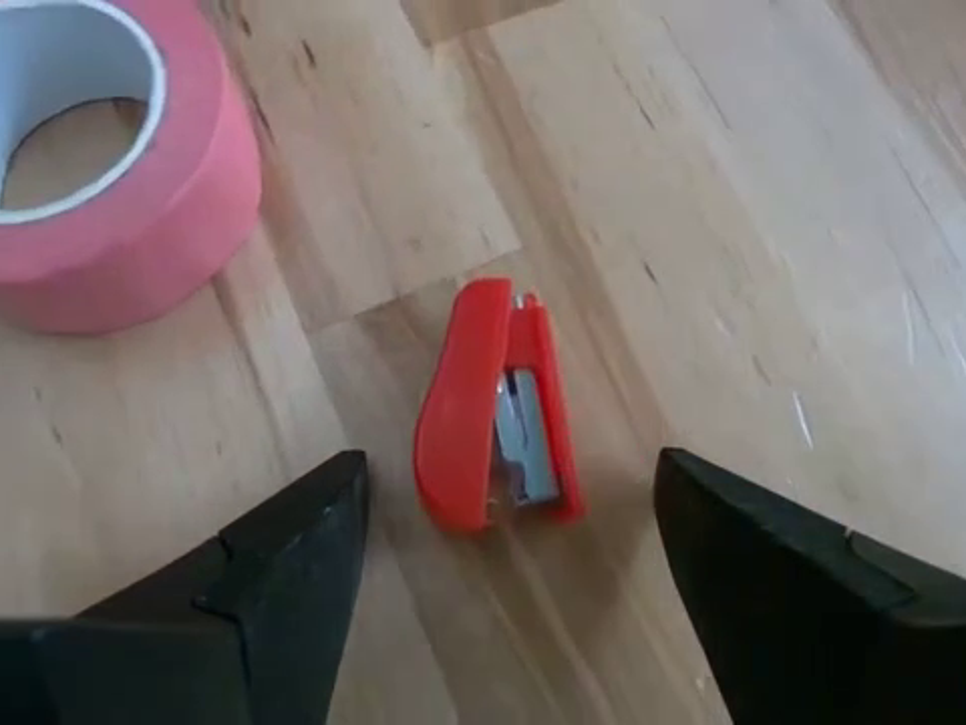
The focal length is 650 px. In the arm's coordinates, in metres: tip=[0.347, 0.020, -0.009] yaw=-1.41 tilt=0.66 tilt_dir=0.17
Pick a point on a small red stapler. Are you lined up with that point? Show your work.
Small red stapler: pixel (494, 409)
Going straight down, the gripper lands at: (519, 474)
Offset right in the image ≈ -0.005 m
Offset up in the image ≈ 0.009 m
Image right, in the arm's axes = (cos(yaw), sin(yaw)) = (cos(-1.41), sin(-1.41)) = (0.160, -0.987)
Image up, in the arm's axes = (-sin(yaw), cos(yaw)) = (0.987, 0.160)
Move = offset right * image right + offset up * image up = -0.005 * (0.160, -0.987) + 0.009 * (0.987, 0.160) = (0.008, 0.006) m
New position = tip + move = (0.347, 0.020) + (0.008, 0.006) = (0.355, 0.026) m
Length of the move = sqrt(0.008^2 + 0.006^2) = 0.010 m
Lined up (within 0.02 m)? 0.010 < 0.02, so yes
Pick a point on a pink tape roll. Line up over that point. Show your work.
Pink tape roll: pixel (41, 154)
Going straight down, the gripper lands at: (519, 474)
Offset right in the image ≈ -0.095 m
Offset up in the image ≈ 0.062 m
Image right, in the arm's axes = (cos(yaw), sin(yaw)) = (cos(-1.41), sin(-1.41)) = (0.160, -0.987)
Image up, in the arm's axes = (-sin(yaw), cos(yaw)) = (0.987, 0.160)
Move = offset right * image right + offset up * image up = -0.095 * (0.160, -0.987) + 0.062 * (0.987, 0.160) = (0.046, 0.104) m
New position = tip + move = (0.347, 0.020) + (0.046, 0.104) = (0.393, 0.124) m
Length of the move = sqrt(0.046^2 + 0.104^2) = 0.114 m
Lined up to begin with (within 0.02 m)? 0.114 >= 0.02, so no
